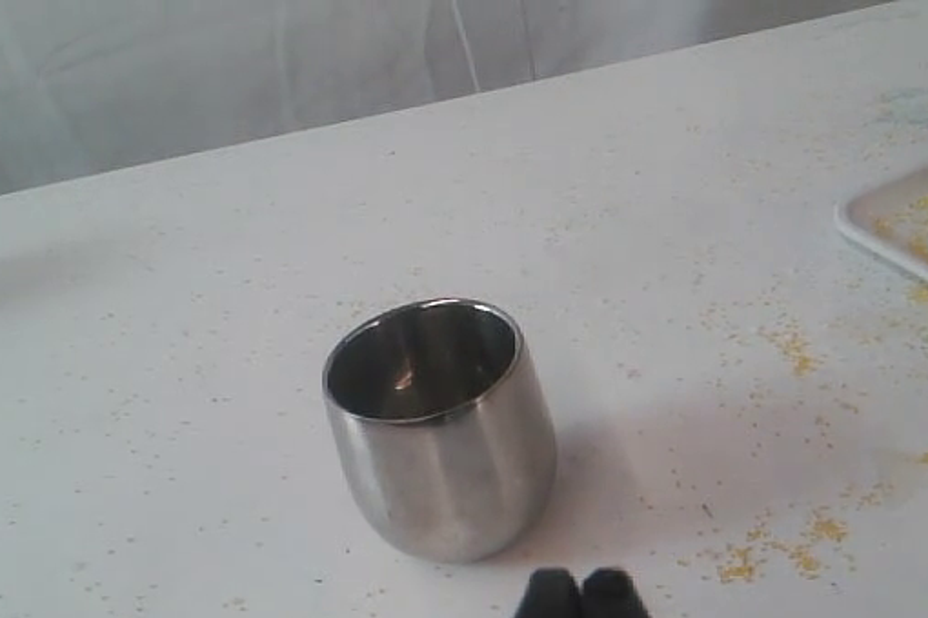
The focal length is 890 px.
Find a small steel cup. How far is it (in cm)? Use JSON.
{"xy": [439, 428], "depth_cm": 26.9}
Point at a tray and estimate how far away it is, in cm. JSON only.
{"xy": [897, 208], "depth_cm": 46.6}
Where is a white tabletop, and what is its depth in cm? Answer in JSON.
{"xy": [788, 544], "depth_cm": 30.7}
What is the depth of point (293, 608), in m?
0.32
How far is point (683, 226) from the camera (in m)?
0.48
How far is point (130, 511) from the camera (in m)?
0.37
